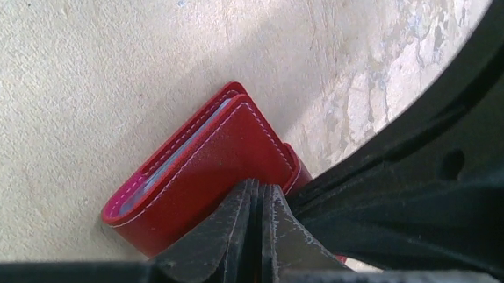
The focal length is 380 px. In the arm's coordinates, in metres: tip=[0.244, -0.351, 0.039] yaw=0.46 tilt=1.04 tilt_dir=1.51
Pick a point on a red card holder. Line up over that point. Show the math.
Red card holder: pixel (225, 148)
Spot straight below the gripper: (216, 181)
Offset right in the image ≈ -0.012 m (as if seen from straight overhead; perspective puts the point's pixel right of the landing spot)
Offset up in the image ≈ 0.017 m
Image right, in the arm's axes = (cos(yaw), sin(yaw)) = (cos(0.46), sin(0.46)) = (0.896, 0.444)
Image up, in the arm's axes = (-sin(yaw), cos(yaw)) = (-0.444, 0.896)
Move = offset right × image right + offset up × image up = -0.012 × (0.896, 0.444) + 0.017 × (-0.444, 0.896) = (-0.018, 0.010) m
Goal = tip + move = (0.244, -0.351) + (-0.018, 0.010) = (0.226, -0.341) m
Distance to move = √((-0.018)² + 0.010²) = 0.021 m
Lined up before the move (within 0.02 m)? 0.021 ≥ 0.02, so no
